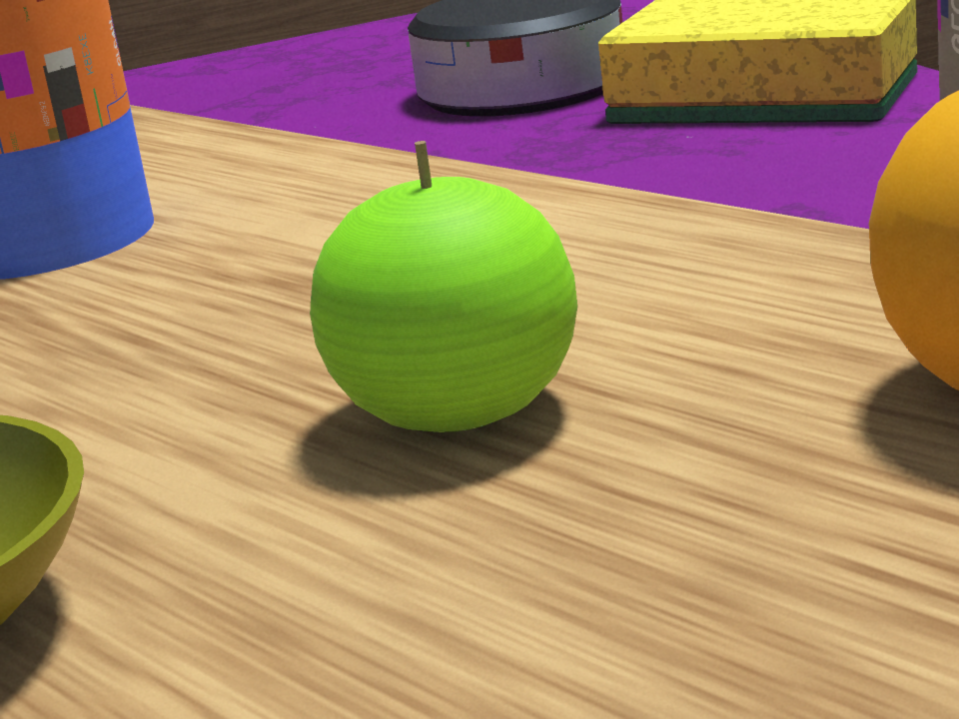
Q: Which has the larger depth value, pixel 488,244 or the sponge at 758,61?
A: The sponge at 758,61 sits farther back.
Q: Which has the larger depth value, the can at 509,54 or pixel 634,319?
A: The can at 509,54 sits farther back.
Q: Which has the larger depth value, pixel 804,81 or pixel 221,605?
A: Pixel 804,81 sits farther back.
